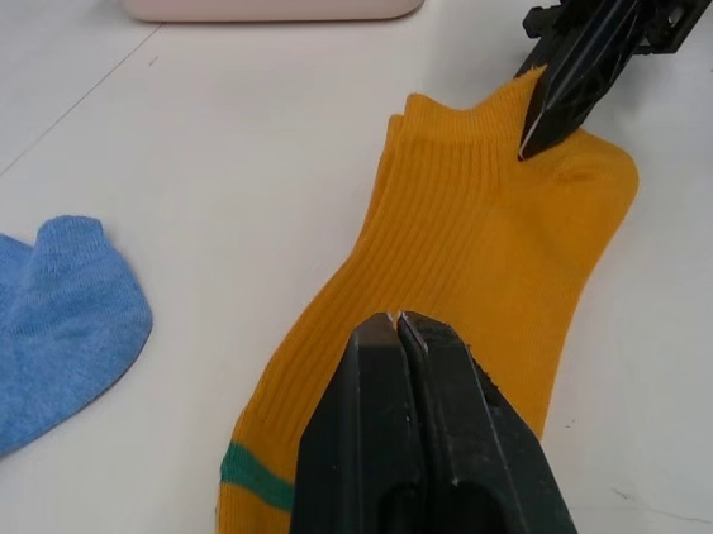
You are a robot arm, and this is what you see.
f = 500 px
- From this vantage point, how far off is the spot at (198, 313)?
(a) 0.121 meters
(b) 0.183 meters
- (b)
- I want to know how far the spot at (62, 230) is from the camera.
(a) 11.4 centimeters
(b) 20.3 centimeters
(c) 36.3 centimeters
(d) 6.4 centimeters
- (b)
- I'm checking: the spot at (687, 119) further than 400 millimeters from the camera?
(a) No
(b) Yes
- (a)
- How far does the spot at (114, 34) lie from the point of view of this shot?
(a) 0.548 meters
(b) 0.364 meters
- (b)
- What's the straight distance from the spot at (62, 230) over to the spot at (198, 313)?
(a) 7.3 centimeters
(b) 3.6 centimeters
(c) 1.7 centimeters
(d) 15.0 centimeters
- (a)
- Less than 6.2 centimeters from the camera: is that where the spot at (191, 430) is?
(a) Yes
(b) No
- (b)
